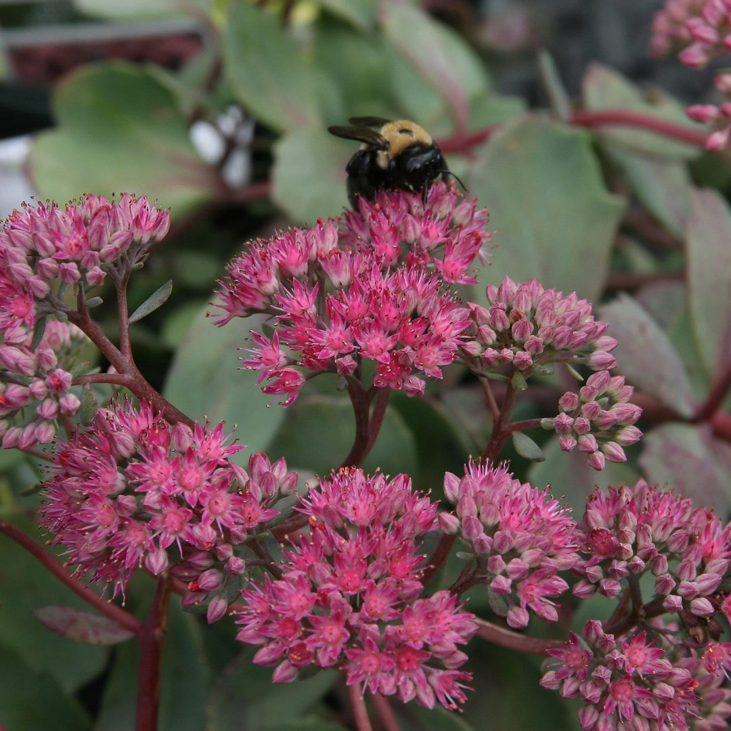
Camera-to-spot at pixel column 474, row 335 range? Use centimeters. approx. 19.0 centimetres
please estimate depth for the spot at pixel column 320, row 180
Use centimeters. approx. 28.1 centimetres
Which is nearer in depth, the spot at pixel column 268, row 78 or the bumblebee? the bumblebee
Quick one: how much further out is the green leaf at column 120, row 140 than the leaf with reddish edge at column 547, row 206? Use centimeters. approx. 5.0 centimetres
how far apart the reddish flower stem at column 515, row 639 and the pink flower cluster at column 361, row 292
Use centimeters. approx. 5.9 centimetres
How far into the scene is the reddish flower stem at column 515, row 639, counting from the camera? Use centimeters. approx. 18.7 centimetres
